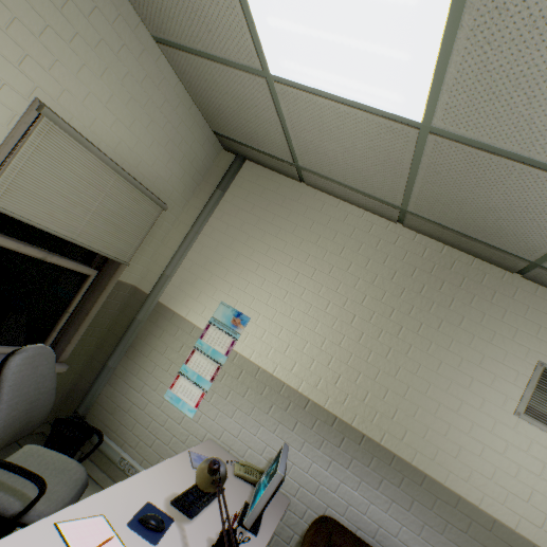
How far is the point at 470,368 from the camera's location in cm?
254

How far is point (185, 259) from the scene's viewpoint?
342 cm

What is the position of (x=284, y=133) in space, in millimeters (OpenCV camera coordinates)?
(88, -1080, 2635)

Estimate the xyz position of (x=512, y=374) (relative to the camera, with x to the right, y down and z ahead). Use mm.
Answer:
(1804, 759, 2459)

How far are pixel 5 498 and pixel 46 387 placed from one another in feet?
1.90

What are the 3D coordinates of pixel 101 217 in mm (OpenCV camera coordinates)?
(-1334, -434, 2704)

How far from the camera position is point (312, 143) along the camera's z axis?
252 cm

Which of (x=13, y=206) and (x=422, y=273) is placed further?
(x=422, y=273)

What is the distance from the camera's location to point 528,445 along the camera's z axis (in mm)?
2322

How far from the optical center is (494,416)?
2419 millimetres

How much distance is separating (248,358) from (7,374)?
1671mm

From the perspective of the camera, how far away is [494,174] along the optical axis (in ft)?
5.81

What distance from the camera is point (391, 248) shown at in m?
2.93

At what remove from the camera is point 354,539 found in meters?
2.39

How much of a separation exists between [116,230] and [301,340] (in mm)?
1806

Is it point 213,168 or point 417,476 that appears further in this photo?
point 213,168

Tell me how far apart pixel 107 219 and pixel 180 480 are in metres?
1.98

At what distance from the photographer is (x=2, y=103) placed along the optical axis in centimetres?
192

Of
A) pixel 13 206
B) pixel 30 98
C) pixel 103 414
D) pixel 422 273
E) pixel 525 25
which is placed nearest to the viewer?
pixel 525 25

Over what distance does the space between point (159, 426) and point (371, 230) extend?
2.59 m

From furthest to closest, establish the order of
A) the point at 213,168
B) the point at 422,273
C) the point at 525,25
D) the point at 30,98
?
the point at 213,168, the point at 422,273, the point at 30,98, the point at 525,25

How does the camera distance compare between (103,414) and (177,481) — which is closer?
(177,481)

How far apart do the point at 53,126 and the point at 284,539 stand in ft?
10.8
